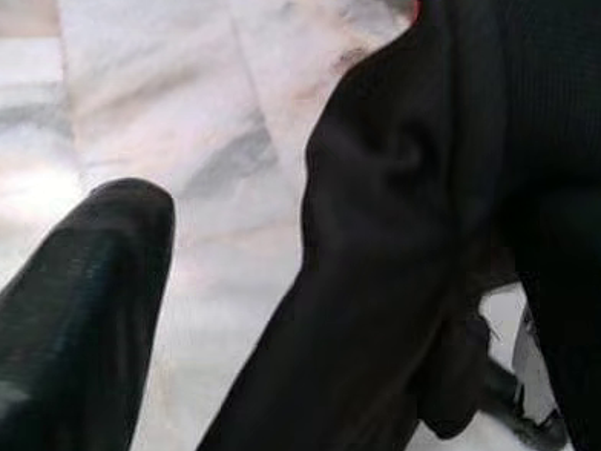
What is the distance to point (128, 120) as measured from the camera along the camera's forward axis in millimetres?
1041

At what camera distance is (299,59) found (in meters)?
1.128

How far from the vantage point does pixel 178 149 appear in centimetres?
102.3

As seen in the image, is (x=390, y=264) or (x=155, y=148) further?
(x=155, y=148)

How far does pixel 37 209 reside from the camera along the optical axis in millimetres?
961

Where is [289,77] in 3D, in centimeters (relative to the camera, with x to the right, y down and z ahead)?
(-2.0, -26.9, 110.8)

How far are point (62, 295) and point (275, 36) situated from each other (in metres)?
1.145

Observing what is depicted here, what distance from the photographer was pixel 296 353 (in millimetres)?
92

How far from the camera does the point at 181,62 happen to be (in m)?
1.107

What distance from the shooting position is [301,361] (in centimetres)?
9.2

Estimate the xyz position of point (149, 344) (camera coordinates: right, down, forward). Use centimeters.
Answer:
(-2.0, 1.6, 8.6)

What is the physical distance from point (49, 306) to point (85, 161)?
999 mm

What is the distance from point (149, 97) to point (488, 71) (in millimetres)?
1038

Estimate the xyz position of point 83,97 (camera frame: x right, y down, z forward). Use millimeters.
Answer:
(-376, -222, 1058)

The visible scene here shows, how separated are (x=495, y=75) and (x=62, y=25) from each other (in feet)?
3.920

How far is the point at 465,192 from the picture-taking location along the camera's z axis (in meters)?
0.095

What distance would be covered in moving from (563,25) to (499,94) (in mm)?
13

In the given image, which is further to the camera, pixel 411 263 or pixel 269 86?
pixel 269 86

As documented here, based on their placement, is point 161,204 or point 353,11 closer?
point 161,204

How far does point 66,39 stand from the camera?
3.651 ft

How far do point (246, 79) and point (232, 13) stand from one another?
0.543ft
